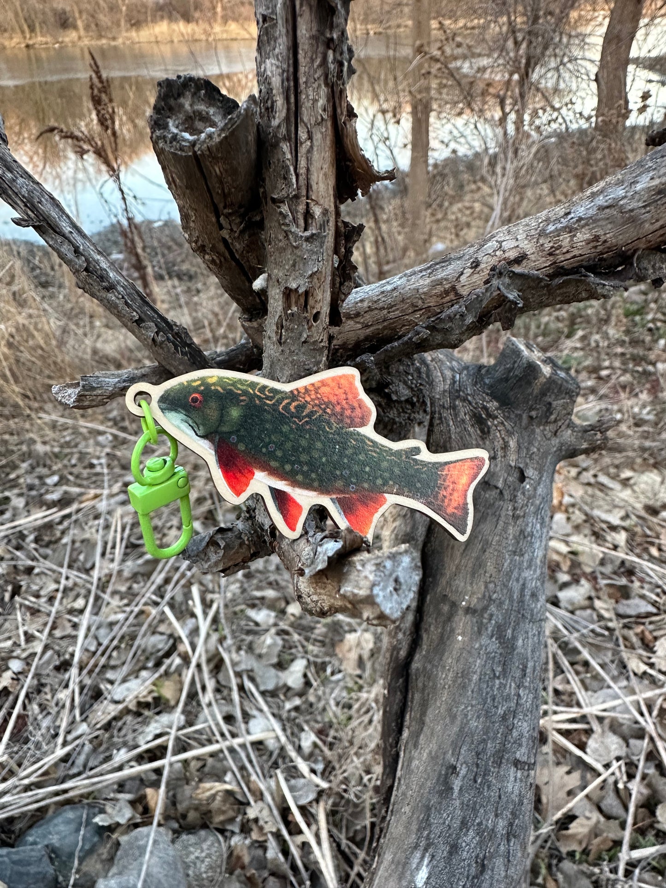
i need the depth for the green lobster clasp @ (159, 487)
13.0 centimeters
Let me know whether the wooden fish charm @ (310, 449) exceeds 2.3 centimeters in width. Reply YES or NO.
YES
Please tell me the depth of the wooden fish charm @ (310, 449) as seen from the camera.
13.0 centimeters
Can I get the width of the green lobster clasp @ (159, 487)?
1.3 centimeters
